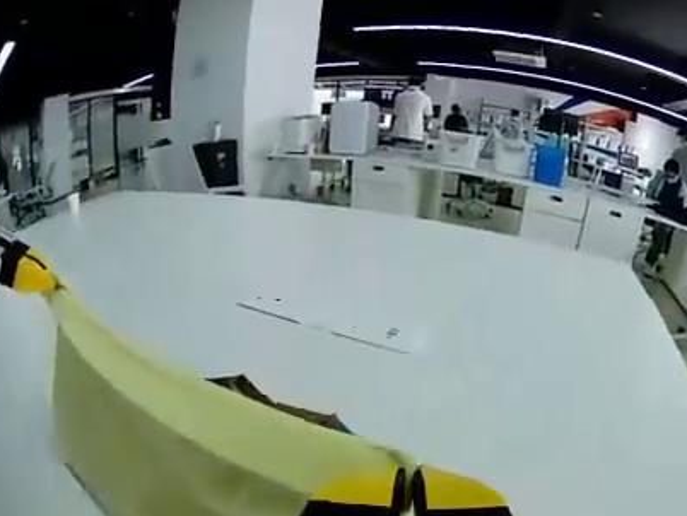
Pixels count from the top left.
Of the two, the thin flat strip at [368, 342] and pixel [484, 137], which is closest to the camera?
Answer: thin flat strip at [368, 342]
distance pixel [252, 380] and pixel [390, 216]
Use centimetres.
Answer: 74.8
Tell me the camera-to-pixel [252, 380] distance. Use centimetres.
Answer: 40.2
